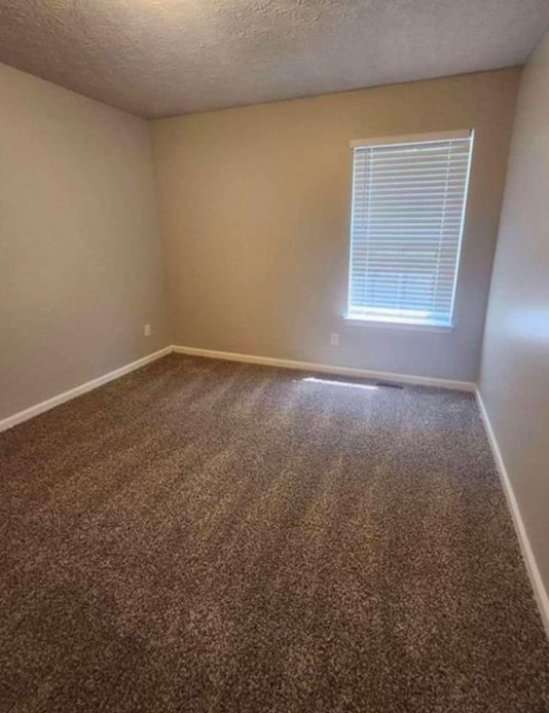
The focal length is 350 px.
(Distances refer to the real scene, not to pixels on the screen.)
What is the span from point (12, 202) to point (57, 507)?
1978 millimetres

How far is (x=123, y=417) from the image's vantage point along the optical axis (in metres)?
2.67

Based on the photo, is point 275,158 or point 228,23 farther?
point 275,158

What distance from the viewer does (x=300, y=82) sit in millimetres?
2425

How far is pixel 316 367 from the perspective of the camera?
11.3 ft

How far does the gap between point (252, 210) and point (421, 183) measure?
1.48 meters

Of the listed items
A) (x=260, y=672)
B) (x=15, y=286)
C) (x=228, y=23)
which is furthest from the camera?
(x=15, y=286)

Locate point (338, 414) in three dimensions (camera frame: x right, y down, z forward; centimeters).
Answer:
(50, 43, 265)

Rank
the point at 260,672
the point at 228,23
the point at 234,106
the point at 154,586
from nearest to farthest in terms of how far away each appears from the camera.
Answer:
1. the point at 260,672
2. the point at 154,586
3. the point at 228,23
4. the point at 234,106

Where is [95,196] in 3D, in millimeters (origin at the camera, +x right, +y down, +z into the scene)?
(-1505, -1358, 2889)

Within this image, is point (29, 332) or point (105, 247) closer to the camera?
point (29, 332)

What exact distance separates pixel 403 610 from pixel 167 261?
11.6 feet

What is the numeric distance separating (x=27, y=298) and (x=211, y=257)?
1.62 meters

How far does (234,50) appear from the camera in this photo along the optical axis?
6.53 feet

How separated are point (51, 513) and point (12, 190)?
81.4 inches

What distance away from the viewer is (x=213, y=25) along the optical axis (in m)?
1.73

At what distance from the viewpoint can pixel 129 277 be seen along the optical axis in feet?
11.0

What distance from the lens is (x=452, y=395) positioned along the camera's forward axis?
2.89m

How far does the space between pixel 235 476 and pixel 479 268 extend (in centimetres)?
238

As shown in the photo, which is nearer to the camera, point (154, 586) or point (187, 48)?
point (154, 586)

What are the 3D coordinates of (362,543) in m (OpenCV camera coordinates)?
(0.39, 0.82, 1.57)

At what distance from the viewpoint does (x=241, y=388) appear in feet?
10.2

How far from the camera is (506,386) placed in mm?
1964
